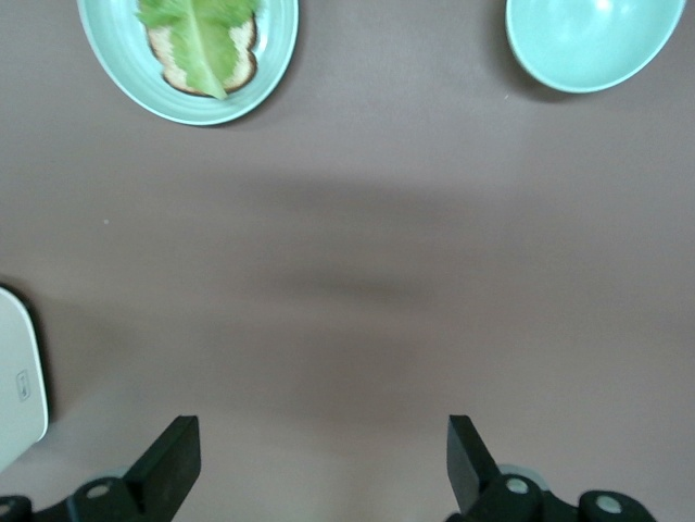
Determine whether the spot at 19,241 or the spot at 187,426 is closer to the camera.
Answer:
the spot at 187,426
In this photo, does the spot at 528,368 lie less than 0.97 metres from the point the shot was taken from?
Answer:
yes
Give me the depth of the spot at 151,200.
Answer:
approx. 0.456 metres
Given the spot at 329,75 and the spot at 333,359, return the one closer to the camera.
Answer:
the spot at 329,75
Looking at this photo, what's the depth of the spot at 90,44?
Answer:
approx. 0.409 metres
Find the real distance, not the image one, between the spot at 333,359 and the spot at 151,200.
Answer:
approx. 0.273 metres
